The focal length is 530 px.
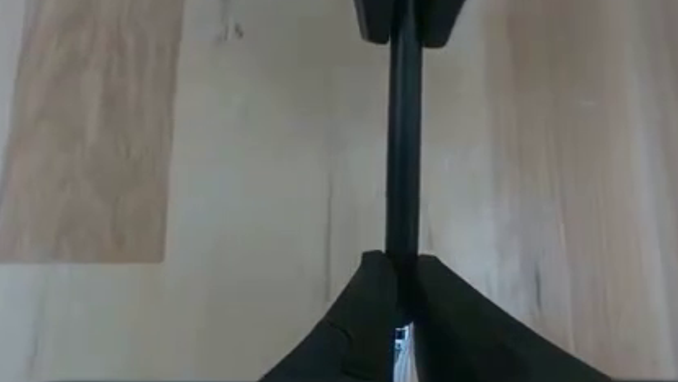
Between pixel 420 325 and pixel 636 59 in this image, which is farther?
pixel 636 59

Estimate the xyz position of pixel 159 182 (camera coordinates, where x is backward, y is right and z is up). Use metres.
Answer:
(-0.141, -0.048, 0.002)

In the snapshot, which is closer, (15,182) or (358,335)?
(358,335)

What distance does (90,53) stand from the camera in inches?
5.89

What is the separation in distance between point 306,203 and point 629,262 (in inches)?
3.35

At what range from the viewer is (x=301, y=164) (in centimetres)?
14.2

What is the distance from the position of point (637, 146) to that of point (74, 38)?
16.0 centimetres

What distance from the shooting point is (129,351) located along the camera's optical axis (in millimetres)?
132

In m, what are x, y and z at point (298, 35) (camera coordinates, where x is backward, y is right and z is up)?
(-0.150, -0.012, 0.044)

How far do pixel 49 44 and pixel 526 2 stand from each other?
137mm

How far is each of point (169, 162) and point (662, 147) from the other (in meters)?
0.133

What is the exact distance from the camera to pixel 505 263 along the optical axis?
135 mm

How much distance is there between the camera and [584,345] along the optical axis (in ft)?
0.428

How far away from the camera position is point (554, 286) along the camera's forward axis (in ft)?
0.438

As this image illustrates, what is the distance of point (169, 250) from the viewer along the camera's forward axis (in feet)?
0.451

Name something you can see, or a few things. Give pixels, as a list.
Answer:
- slim dark brush (402, 144)

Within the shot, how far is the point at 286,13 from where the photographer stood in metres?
0.151

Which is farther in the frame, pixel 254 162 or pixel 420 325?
pixel 254 162
